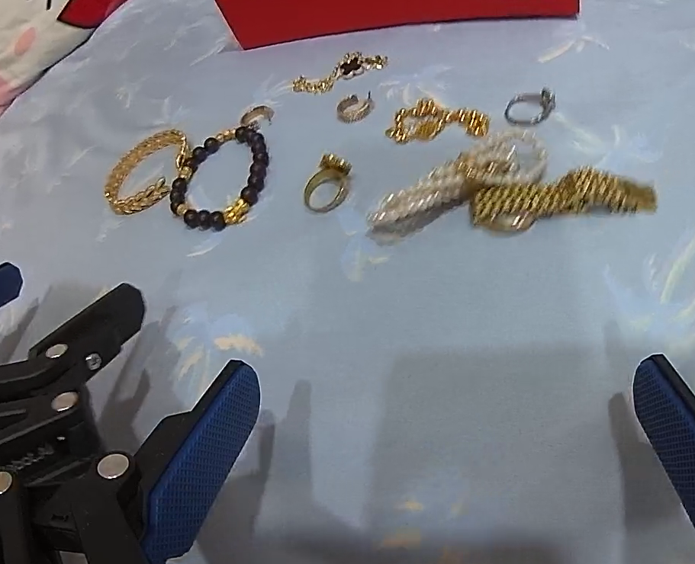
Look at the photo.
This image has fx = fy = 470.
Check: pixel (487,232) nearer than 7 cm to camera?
no
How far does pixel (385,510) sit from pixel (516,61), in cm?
21.7 cm
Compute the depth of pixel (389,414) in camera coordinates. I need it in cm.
13.8 cm
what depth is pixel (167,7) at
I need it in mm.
478 mm
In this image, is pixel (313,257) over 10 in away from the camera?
no
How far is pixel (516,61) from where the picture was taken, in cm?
21.6 cm
